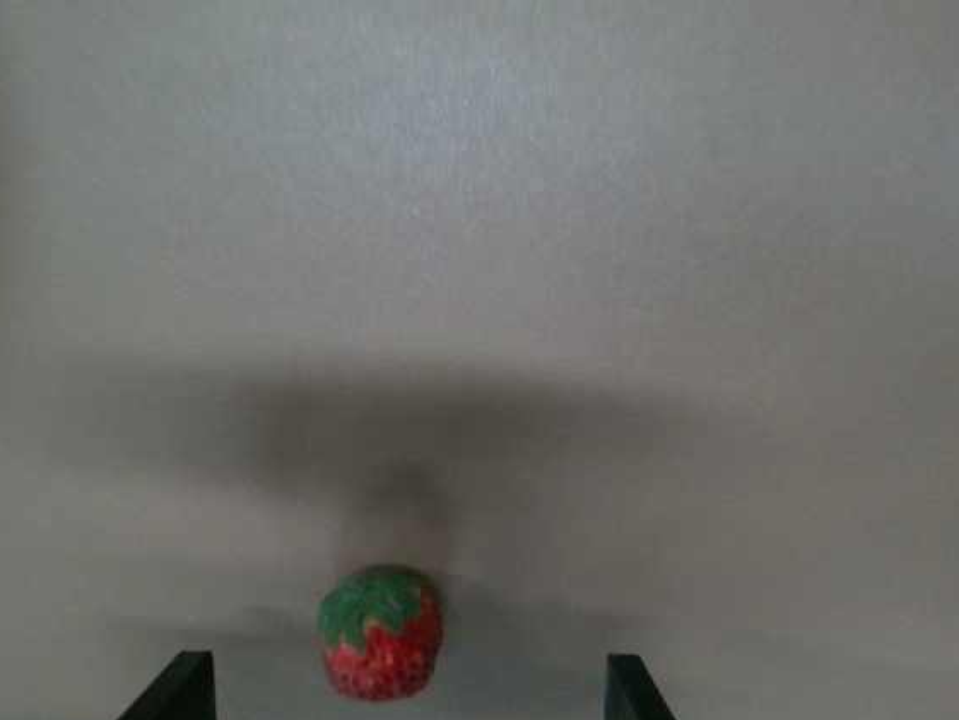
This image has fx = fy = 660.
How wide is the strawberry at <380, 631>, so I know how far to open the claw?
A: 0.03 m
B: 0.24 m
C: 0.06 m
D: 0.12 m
A
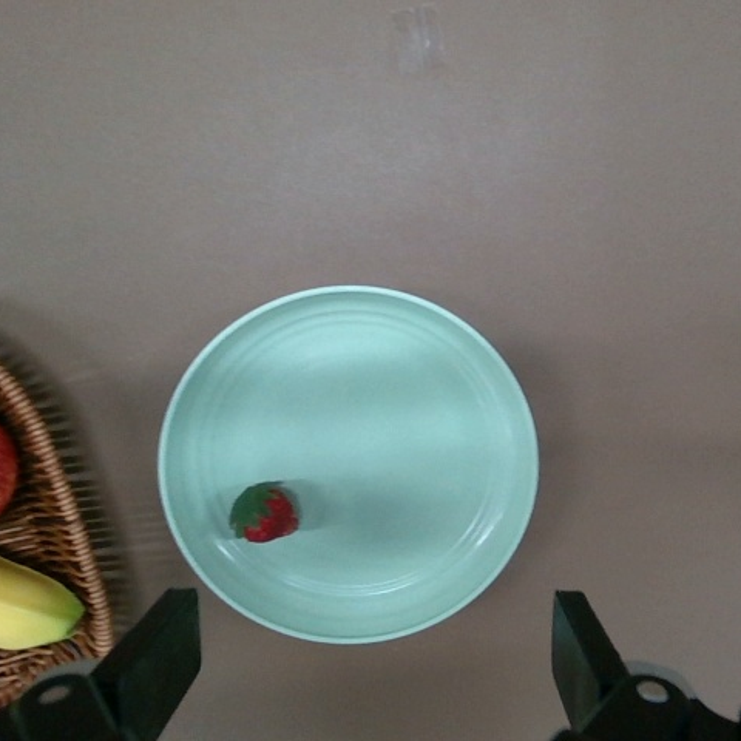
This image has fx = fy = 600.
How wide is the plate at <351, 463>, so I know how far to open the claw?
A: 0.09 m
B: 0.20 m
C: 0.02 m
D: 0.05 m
B
